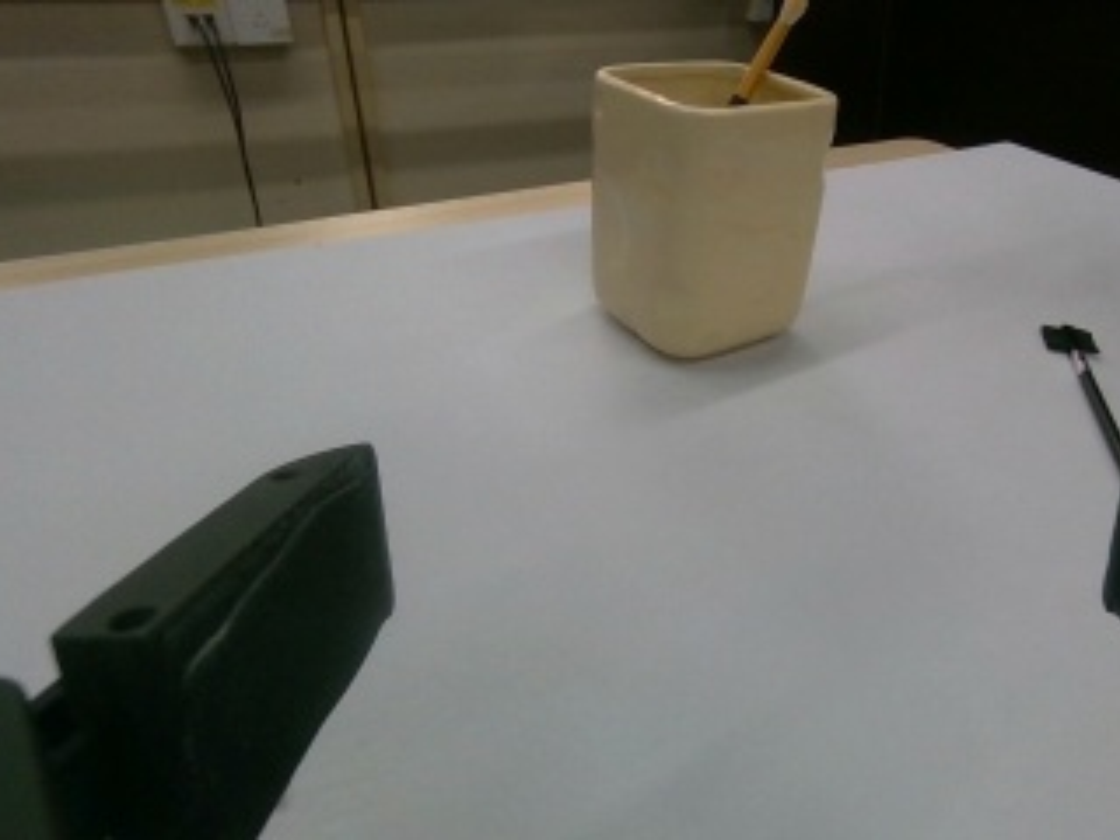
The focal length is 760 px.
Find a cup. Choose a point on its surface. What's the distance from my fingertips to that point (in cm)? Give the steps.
Where the fingertips would meet: at (738, 470), depth ≈ 11.4 cm
Cup: at (705, 204), depth ≈ 29.3 cm
Ahead = object depth - fingertip depth = 29.3 - 11.4 = 17.9 cm
Right of the fingertips ≈ 0.3 cm
Down from the fingertips ≈ -9.1 cm
Distance = √(ahead² + right² + down²) = √(17.9² + 0.3² + (-9.1)²) = 20.1 cm
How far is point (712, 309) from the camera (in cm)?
32.4
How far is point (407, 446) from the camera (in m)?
0.283
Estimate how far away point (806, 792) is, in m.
0.183
